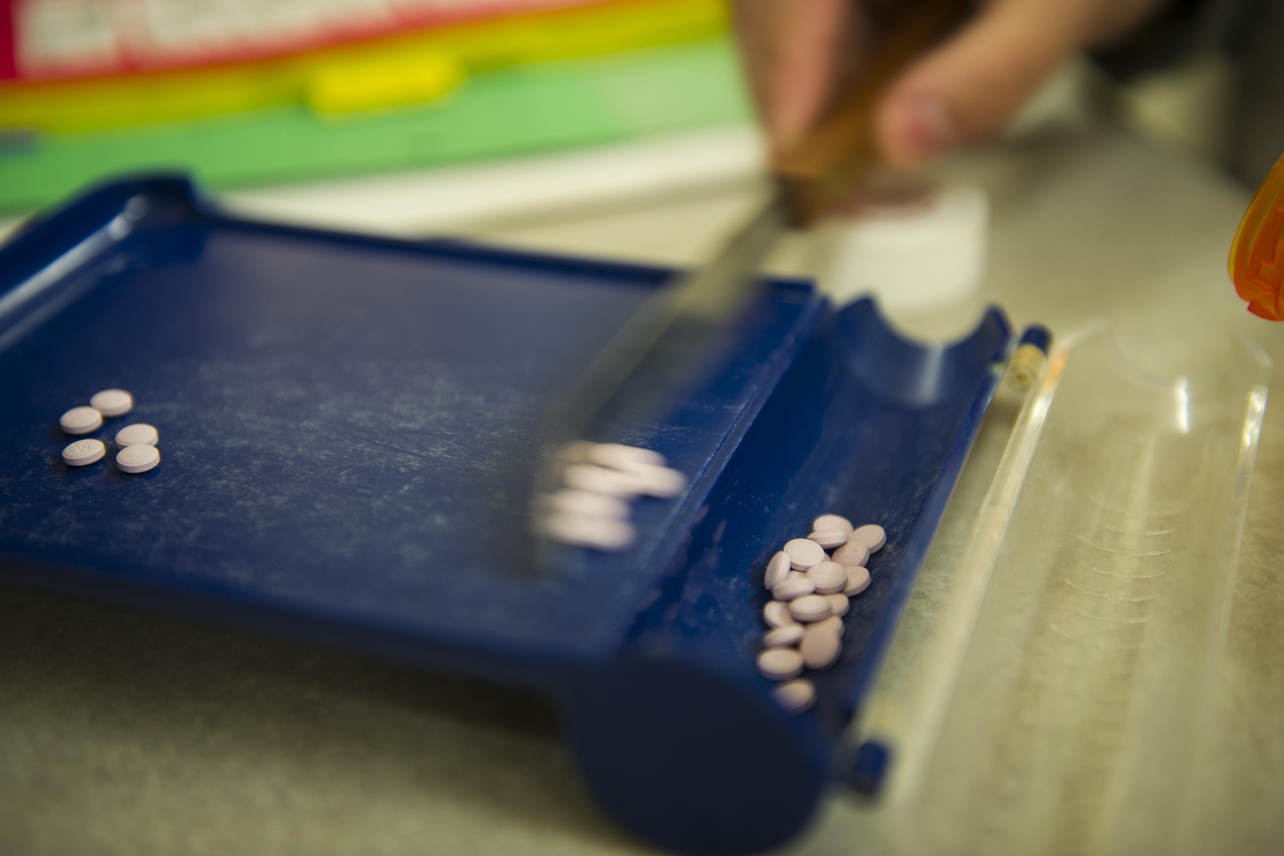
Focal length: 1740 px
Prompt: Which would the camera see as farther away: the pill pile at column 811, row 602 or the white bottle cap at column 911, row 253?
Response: white bottle cap

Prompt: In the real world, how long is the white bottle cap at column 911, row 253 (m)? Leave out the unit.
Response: 0.043

